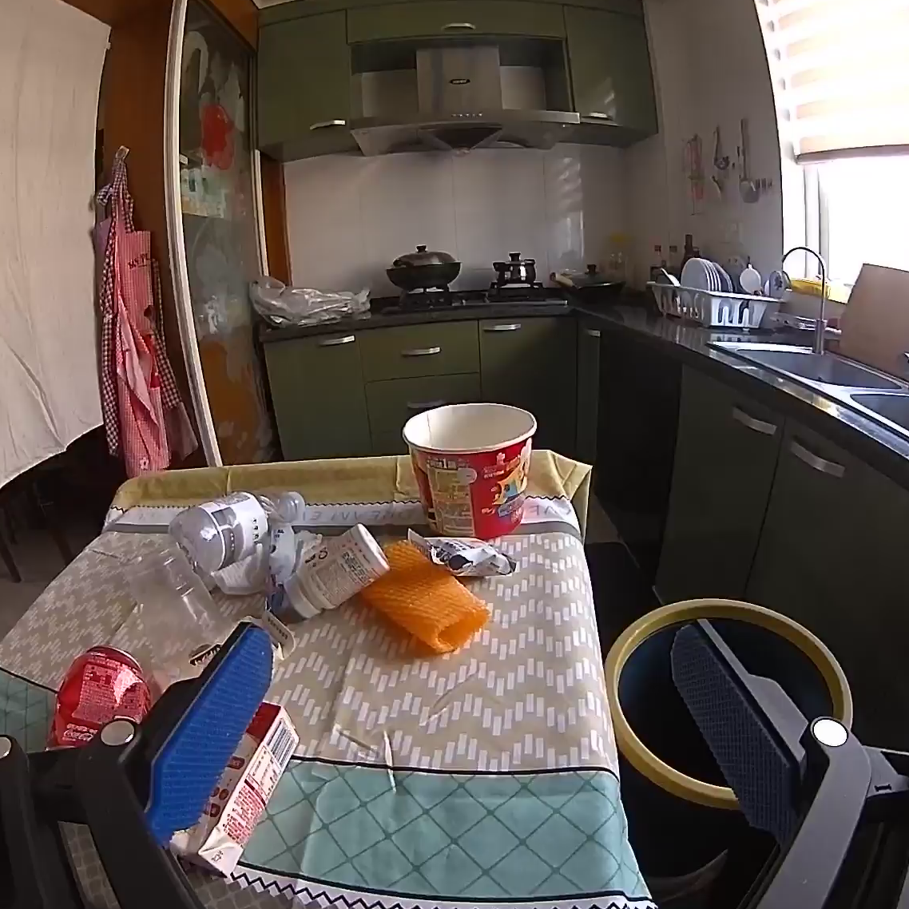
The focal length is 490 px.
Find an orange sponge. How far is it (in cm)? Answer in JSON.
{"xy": [426, 603], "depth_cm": 36.7}
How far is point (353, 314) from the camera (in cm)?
192.7
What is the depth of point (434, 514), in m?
0.489
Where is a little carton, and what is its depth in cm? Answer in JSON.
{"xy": [245, 791], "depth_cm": 21.7}
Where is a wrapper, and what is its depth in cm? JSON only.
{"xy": [466, 559], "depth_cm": 38.8}
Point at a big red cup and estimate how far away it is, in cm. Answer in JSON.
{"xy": [473, 466], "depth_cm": 44.2}
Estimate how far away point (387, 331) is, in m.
1.833
